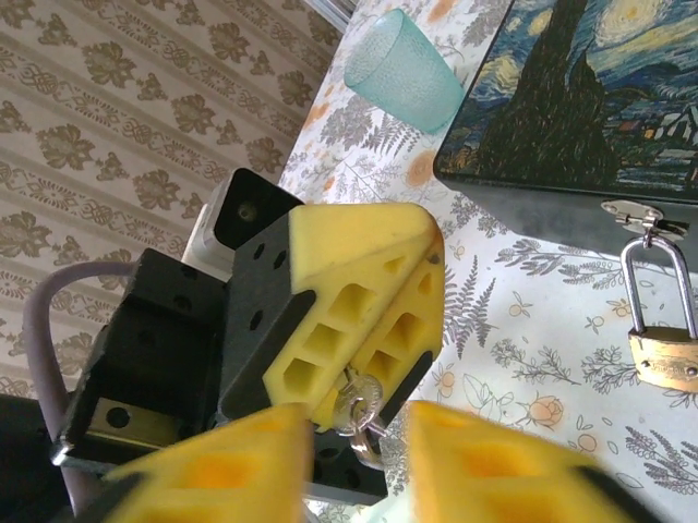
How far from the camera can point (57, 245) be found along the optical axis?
621 millimetres

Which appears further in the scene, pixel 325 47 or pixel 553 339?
pixel 325 47

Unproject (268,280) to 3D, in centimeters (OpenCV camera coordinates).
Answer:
(-2.2, 0.5, 11.2)

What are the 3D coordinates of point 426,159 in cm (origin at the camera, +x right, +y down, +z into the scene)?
(7.3, -9.9, 41.6)

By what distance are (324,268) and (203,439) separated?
0.143 feet

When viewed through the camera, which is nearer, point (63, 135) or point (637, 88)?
point (637, 88)

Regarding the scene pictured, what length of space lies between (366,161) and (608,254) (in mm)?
316

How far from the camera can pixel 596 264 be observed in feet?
0.810

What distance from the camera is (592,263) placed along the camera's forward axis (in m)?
0.249

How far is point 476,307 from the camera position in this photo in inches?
11.90

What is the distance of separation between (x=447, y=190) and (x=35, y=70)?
60.5 centimetres

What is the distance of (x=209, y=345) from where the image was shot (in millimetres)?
140

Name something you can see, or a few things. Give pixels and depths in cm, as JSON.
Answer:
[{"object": "brass padlock", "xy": [665, 354], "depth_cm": 18.5}, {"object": "small silvery key", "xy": [358, 420], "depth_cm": 11.8}, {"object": "dark Starry Night box", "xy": [567, 98], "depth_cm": 20.0}]

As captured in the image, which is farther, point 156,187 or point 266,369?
point 156,187

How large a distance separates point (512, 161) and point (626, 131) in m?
0.052

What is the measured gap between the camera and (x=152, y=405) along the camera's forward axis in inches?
4.83

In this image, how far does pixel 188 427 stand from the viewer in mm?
123

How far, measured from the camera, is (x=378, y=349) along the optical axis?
0.114 metres
